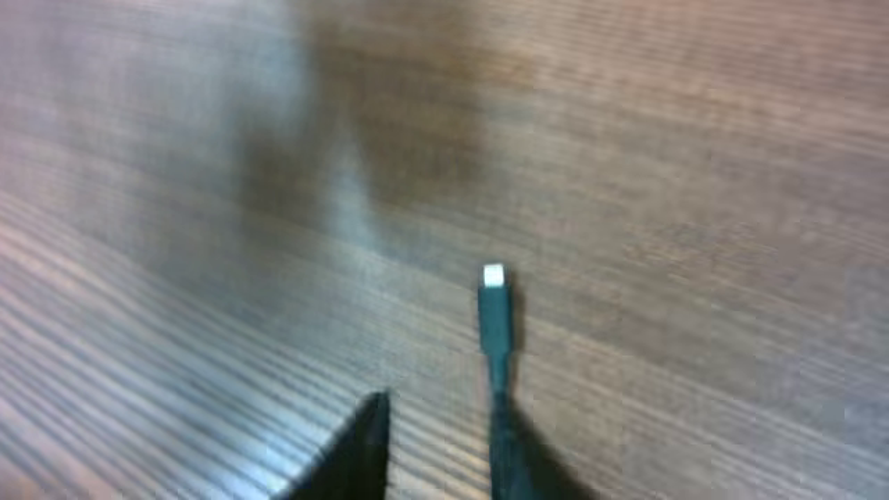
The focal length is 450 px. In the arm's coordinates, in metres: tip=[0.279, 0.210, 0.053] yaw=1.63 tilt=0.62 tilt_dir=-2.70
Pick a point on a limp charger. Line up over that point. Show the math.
Limp charger: at (496, 340)
Spot straight below the gripper: (488, 375)
Gap right in the picture ~ 0.004 m
Gap up in the picture ~ 0.013 m
Picture right, in the arm's axes = (cos(yaw), sin(yaw)) = (cos(1.63), sin(1.63)) = (-0.059, 0.998)
Picture up, in the arm's axes = (-sin(yaw), cos(yaw)) = (-0.998, -0.059)
Move = gap right * picture right + gap up * picture up = 0.004 * (-0.059, 0.998) + 0.013 * (-0.998, -0.059) = (-0.013, 0.003) m
Target = tip + move = (0.279, 0.210) + (-0.013, 0.003) = (0.266, 0.213) m
Length of the move = sqrt((-0.013)**2 + 0.003**2) = 0.013 m
Lined up to begin with (within 0.02 m)? 0.013 < 0.02, so yes
